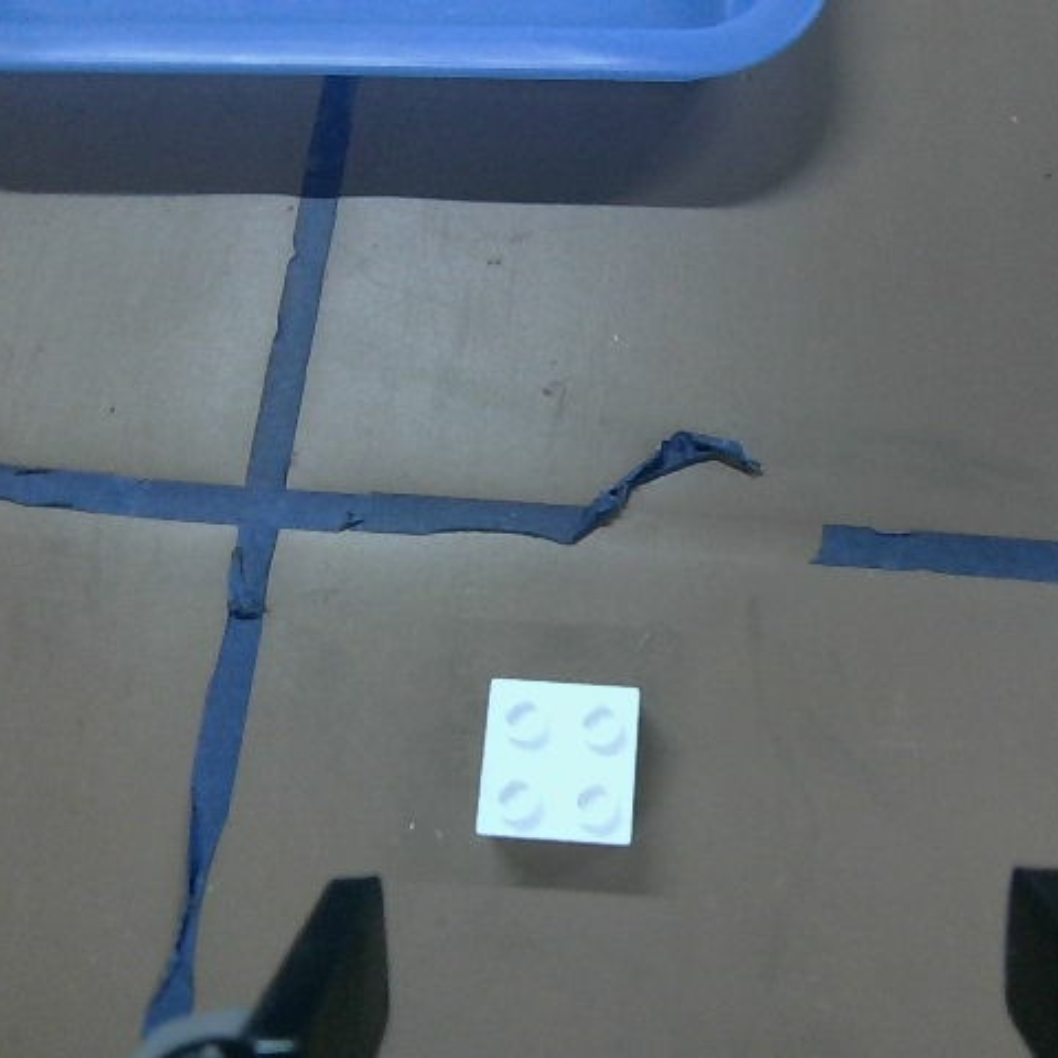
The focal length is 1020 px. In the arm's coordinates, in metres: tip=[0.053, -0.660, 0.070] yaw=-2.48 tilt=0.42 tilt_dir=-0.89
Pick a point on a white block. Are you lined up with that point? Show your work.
White block: pixel (558, 739)
Where the gripper would land: (675, 894)
Offset right in the image ≈ -0.024 m
Offset up in the image ≈ 0.030 m
Image right, in the arm's axes = (cos(yaw), sin(yaw)) = (cos(-2.48), sin(-2.48)) = (-0.789, -0.614)
Image up, in the arm's axes = (-sin(yaw), cos(yaw)) = (0.614, -0.789)
Move = offset right × image right + offset up × image up = -0.024 × (-0.789, -0.614) + 0.030 × (0.614, -0.789) = (0.037, -0.009) m
Target = tip + move = (0.053, -0.660) + (0.037, -0.009) = (0.090, -0.669) m
Distance to move = √(0.037² + (-0.009)²) = 0.038 m
Lined up (within 0.02 m)? 0.038 ≥ 0.02, so no
